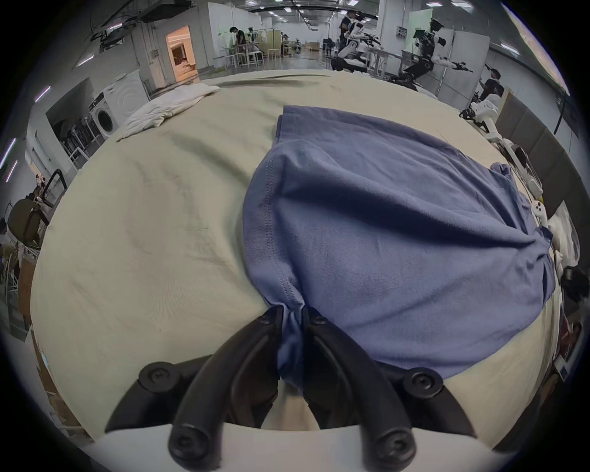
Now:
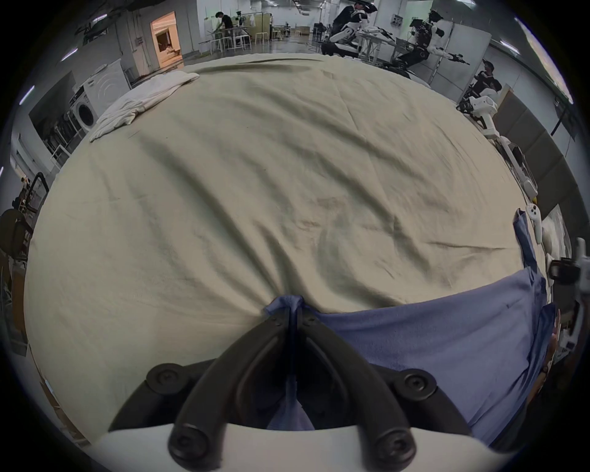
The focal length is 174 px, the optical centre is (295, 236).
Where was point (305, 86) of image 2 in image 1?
[317, 98]
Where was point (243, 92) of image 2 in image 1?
[259, 103]
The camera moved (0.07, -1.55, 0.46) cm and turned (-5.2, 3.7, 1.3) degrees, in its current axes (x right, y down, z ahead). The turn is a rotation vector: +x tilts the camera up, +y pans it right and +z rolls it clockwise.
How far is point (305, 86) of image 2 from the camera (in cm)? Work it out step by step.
Same point in image 1: (317, 98)
Lens distortion: too large to triangulate
Estimated depth ≈ 20.7 cm
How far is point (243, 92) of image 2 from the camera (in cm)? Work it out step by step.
Same point in image 1: (259, 103)
Lens distortion: too large to triangulate
Estimated depth ≈ 19.1 cm
